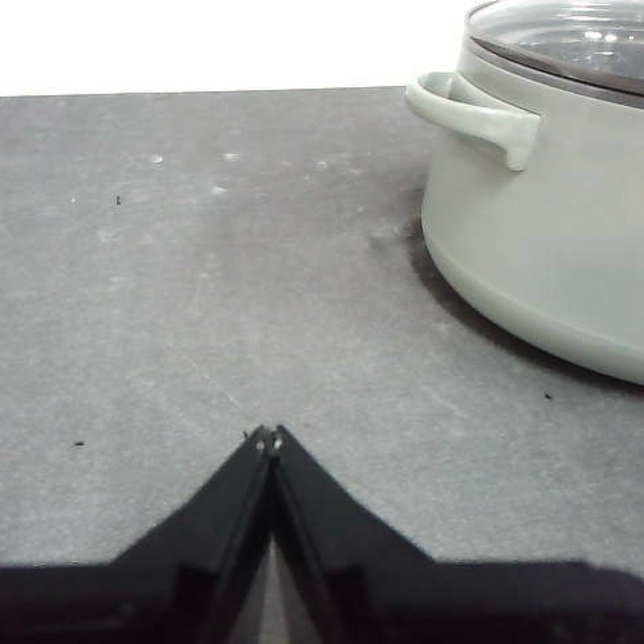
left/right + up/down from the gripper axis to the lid Just 208 millimeters to the right and 99 millimeters up.
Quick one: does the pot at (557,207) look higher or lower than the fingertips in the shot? In the shot, the pot at (557,207) appears higher than the fingertips.
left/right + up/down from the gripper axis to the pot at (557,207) Just 123 millimeters to the right and 26 millimeters up.
